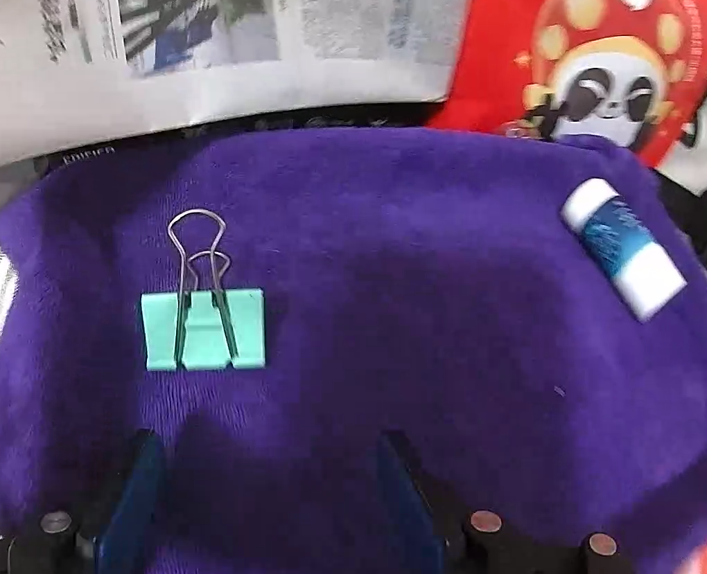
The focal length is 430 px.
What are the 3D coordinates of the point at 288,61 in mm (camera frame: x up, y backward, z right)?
(93, -156, -22)

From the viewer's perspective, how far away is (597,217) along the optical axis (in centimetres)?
20.2

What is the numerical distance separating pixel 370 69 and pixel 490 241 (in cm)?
10.0

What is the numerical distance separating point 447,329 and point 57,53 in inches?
6.97

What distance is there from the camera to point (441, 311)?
0.573 feet

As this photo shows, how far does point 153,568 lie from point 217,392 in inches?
2.51

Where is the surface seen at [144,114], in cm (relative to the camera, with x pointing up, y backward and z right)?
(6.4, -12.9, -7.1)

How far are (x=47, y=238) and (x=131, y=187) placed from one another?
0.043 meters

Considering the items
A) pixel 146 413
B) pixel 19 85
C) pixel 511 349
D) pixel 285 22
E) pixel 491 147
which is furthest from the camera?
pixel 491 147

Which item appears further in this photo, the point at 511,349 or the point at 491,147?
the point at 491,147

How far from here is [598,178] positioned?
0.762 ft

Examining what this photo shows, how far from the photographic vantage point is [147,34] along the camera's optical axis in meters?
0.121

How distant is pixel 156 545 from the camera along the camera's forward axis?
10.2 cm

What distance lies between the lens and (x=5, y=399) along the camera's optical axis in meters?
0.090

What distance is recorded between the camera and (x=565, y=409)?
0.159 meters

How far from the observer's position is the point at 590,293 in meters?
0.202

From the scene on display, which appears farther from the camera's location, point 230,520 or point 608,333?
point 608,333

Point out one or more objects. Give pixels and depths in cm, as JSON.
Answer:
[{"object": "clip", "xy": [203, 332], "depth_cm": 13.7}, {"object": "white-and-blue bottle", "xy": [622, 248], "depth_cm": 19.2}, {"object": "newspaper", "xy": [1, 22], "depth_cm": 8.0}, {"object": "purple cloth", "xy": [416, 347], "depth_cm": 16.2}]
